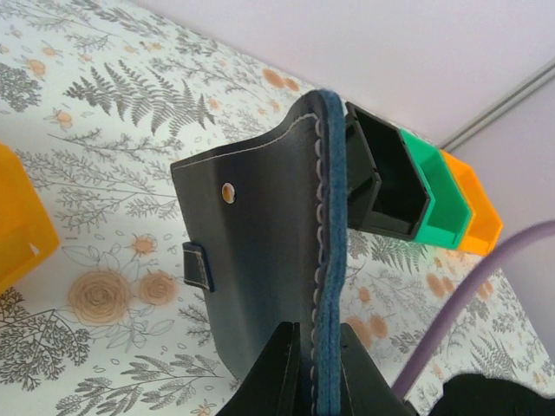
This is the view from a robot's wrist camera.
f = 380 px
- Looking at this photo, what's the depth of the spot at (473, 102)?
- Approx. 825 millimetres
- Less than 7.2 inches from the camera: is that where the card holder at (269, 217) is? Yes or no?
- Yes
